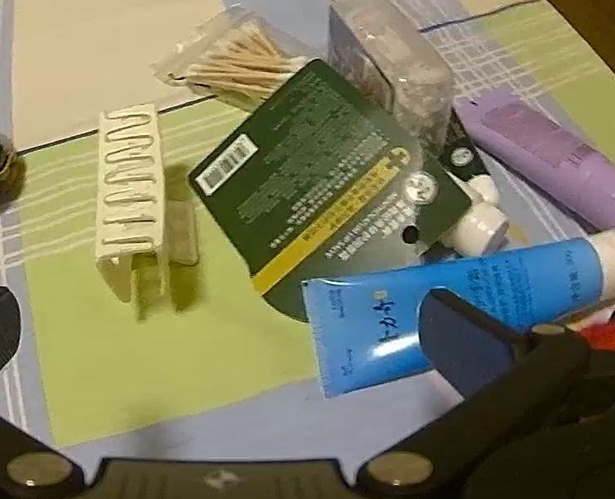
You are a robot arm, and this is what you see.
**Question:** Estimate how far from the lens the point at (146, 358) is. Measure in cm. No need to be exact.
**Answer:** 24 centimeters.

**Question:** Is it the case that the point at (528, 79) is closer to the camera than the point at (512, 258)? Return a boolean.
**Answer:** False

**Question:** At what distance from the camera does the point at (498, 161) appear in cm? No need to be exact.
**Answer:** 30 centimeters.

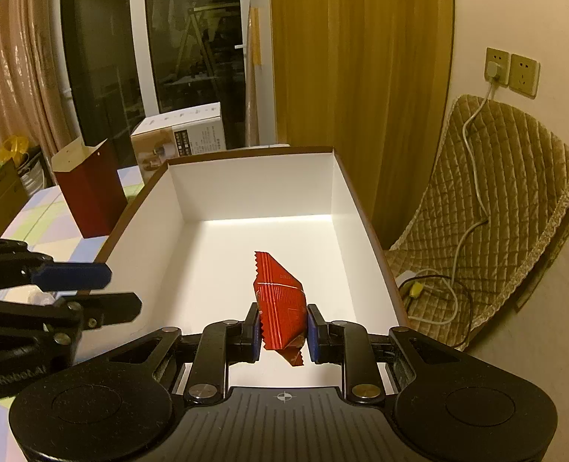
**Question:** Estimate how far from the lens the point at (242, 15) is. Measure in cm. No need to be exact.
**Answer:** 120 centimeters.

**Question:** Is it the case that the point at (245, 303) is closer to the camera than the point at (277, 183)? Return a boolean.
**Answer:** True

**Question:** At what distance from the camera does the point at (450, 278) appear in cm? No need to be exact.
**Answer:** 62 centimeters.

